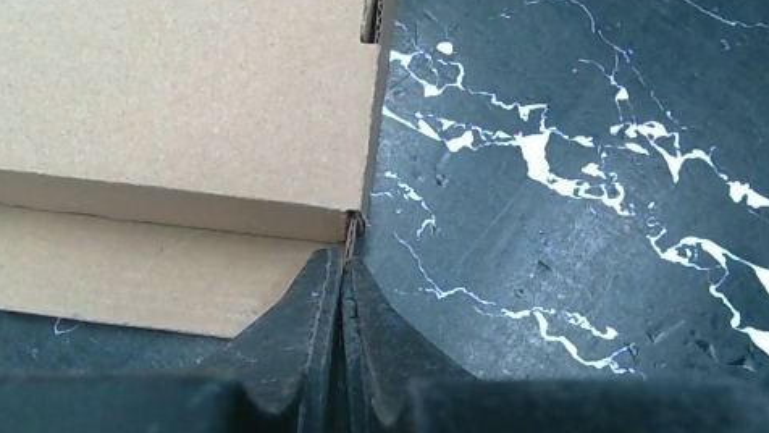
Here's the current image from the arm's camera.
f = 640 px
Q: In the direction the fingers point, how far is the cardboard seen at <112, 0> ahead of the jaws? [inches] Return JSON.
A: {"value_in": 2.0}
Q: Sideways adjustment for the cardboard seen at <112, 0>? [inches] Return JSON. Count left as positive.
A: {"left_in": 2.2}
